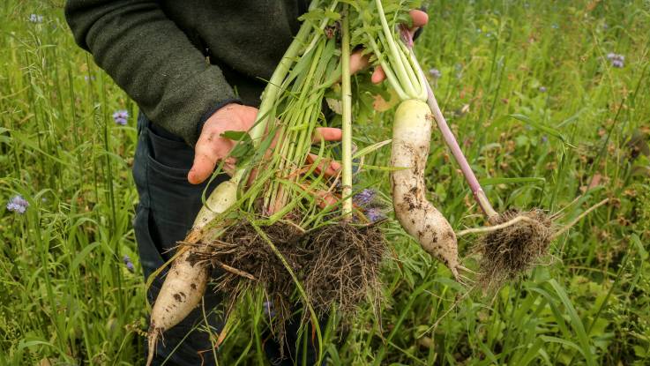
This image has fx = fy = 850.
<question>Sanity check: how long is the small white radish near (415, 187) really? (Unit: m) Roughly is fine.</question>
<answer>About 0.22 meters.</answer>
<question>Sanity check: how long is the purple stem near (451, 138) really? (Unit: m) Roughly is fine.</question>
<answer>About 0.26 meters.</answer>
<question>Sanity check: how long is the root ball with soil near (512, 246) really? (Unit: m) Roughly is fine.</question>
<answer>About 0.12 meters.</answer>
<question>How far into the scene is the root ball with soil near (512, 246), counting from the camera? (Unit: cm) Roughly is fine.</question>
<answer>About 103 centimeters.</answer>
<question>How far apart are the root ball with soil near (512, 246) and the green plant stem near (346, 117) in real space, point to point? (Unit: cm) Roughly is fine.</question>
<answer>About 25 centimeters.</answer>
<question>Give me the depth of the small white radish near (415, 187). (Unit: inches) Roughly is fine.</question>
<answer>About 40 inches.</answer>
